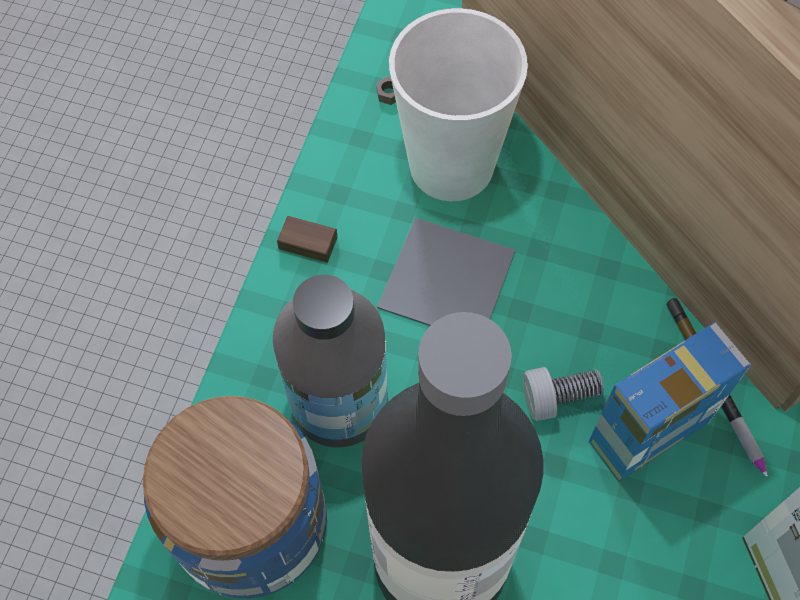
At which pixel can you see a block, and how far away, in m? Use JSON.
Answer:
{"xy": [307, 239], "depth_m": 0.704}

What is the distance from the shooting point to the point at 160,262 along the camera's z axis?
5.784 feet

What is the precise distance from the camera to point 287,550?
1.830 ft

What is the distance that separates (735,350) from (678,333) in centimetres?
10.7

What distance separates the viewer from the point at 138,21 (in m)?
1.976

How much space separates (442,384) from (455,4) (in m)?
0.513

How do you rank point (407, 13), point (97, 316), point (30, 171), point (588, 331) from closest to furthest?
point (588, 331)
point (407, 13)
point (97, 316)
point (30, 171)

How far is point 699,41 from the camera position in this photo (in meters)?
0.537

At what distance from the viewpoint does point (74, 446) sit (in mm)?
1630

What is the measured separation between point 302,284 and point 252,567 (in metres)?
0.144

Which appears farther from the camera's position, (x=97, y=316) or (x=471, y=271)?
(x=97, y=316)

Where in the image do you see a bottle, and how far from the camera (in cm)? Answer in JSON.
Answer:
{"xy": [331, 361], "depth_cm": 56.0}

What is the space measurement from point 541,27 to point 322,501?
0.310 metres

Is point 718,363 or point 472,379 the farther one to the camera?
point 718,363

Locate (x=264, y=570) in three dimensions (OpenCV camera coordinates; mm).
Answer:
(-69, 138, 563)

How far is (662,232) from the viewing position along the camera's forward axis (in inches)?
26.39

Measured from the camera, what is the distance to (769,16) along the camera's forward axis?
1.655ft

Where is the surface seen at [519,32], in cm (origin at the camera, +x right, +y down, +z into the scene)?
(7.5, -16.9, 69.4)

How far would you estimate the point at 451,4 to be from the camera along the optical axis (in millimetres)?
802
